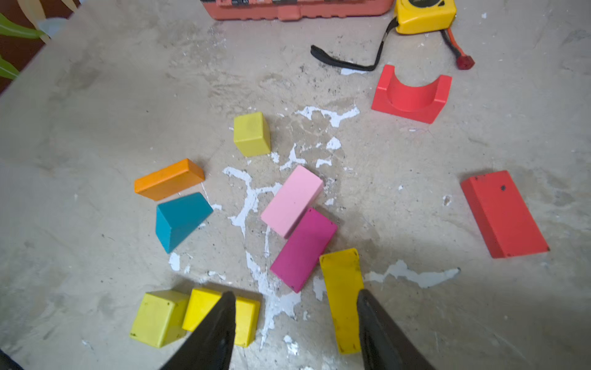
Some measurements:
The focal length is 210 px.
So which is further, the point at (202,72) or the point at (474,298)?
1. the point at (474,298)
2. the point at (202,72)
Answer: 2
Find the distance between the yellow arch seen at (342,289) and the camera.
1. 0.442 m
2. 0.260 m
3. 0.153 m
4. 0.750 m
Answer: 3
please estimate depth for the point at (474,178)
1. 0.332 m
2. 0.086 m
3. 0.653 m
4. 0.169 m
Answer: 4
